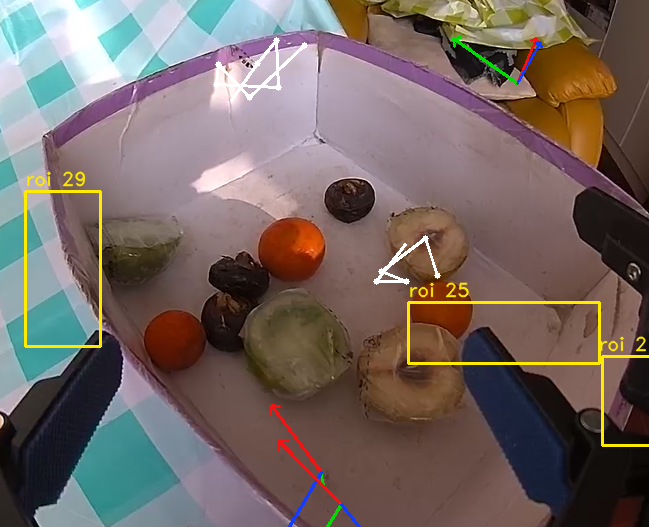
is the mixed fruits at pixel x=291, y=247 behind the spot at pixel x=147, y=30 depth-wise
No.
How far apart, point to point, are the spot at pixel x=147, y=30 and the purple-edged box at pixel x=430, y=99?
Looks like 35.7 cm.
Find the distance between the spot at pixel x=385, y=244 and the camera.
Close to 32.2 cm.
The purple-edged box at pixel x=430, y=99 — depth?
Roughly 28.4 cm from the viewpoint.
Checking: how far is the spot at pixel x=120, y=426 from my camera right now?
Estimated at 21.7 cm.
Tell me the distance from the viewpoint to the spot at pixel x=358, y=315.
Its depth is about 28.1 cm.
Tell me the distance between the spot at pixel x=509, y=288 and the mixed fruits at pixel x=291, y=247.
approx 17.3 cm
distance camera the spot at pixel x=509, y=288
I'd say 30.4 cm.
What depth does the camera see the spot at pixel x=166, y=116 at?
Roughly 26.8 cm from the viewpoint.
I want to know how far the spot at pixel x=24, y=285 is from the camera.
Its depth is about 26.5 cm.
